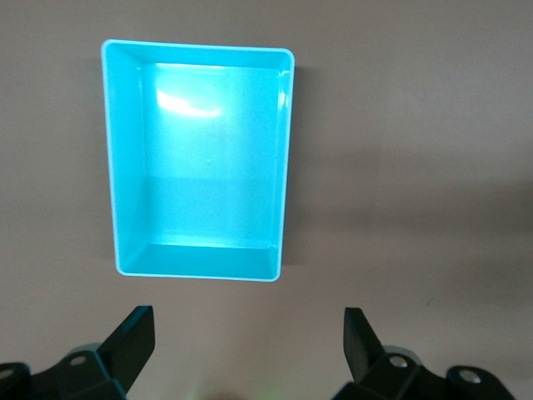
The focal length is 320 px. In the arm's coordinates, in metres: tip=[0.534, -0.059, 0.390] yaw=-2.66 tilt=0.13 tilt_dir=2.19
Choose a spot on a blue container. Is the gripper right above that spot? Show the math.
Blue container: at (198, 114)
Where the gripper would land: (259, 190)
Offset right in the picture ≈ -0.094 m
Offset up in the picture ≈ 0.127 m
Picture right, in the arm's axes = (cos(yaw), sin(yaw)) = (cos(-2.66), sin(-2.66)) = (-0.886, -0.463)
Picture up, in the arm's axes = (-sin(yaw), cos(yaw)) = (0.463, -0.886)
Move = offset right × picture right + offset up × picture up = -0.094 × (-0.886, -0.463) + 0.127 × (0.463, -0.886) = (0.142, -0.069) m
Goal = tip + move = (0.534, -0.059) + (0.142, -0.069) = (0.676, -0.128) m
Length of the move = √(0.142² + (-0.069)²) = 0.158 m
Lined up (within 0.02 m)? 0.158 ≥ 0.02, so no
